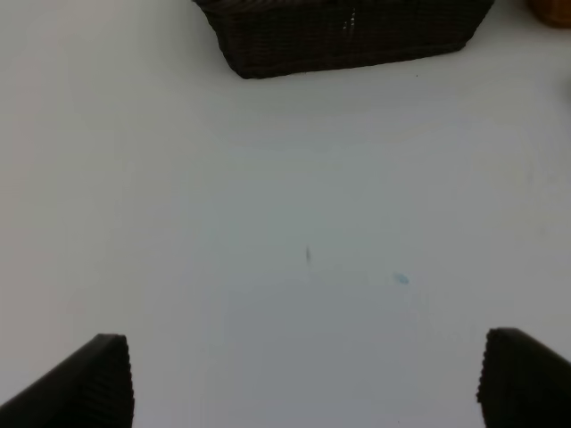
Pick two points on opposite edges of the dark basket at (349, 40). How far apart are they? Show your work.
Real size ≈ 24.8 cm
Edge pixels: (217, 39), (469, 39)
Size in the image = 469 - 217 = 252 px
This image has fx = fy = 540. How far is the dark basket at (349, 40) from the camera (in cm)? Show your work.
Depth = focal length × real size / size in the image = 540 × 24.8 / 252 = 53.1 cm
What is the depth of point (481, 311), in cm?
38.8
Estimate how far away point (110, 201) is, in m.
0.44
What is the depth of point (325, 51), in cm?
51.0
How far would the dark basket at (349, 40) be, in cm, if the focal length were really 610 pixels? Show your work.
Depth = focal length × real size / size in the image = 610 × 24.8 / 252 = 60.0 cm
